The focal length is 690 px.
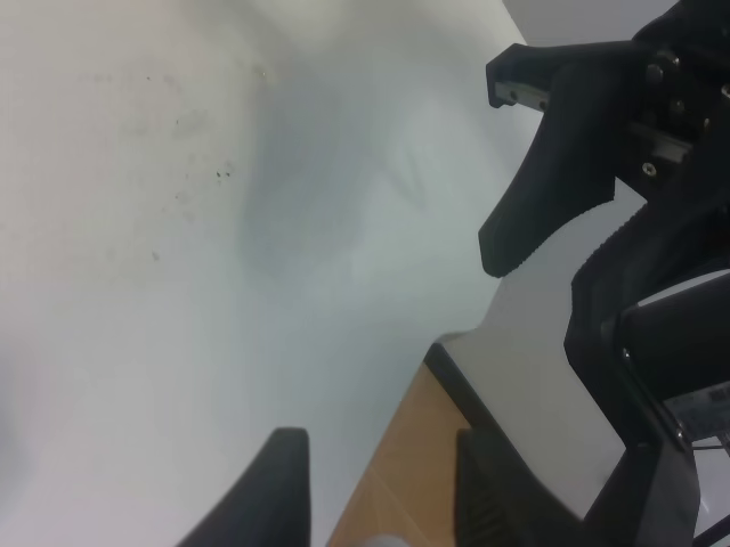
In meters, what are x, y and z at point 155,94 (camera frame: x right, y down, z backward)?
(-0.080, -0.068, -0.269)

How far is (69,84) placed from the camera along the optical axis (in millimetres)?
242

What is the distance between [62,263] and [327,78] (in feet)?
0.637

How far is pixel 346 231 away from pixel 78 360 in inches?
5.83

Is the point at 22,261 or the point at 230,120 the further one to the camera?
the point at 230,120

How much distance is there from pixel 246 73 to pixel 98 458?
185 millimetres

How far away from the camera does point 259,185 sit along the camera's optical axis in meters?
0.290

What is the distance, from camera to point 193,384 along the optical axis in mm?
228

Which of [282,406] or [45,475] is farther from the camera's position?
[282,406]

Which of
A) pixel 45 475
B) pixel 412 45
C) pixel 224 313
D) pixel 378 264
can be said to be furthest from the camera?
pixel 412 45

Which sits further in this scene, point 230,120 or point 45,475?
point 230,120

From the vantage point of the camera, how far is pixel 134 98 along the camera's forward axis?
10.25 inches

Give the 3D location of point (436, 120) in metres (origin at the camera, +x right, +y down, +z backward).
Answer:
(0.045, -0.094, -0.433)

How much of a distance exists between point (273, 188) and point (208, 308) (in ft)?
0.235

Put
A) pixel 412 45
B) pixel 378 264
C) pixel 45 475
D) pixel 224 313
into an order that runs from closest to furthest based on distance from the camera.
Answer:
1. pixel 45 475
2. pixel 224 313
3. pixel 378 264
4. pixel 412 45

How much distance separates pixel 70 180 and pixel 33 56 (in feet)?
0.156

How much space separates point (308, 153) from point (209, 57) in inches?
2.36

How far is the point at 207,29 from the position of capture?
30.5 centimetres

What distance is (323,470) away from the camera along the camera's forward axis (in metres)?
0.256

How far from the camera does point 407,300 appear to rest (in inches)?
13.29

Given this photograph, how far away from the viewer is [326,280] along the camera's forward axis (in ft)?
0.979

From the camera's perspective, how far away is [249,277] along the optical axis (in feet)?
0.869

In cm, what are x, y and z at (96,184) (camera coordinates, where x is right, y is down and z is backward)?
(-8.8, -2.9, -23.1)
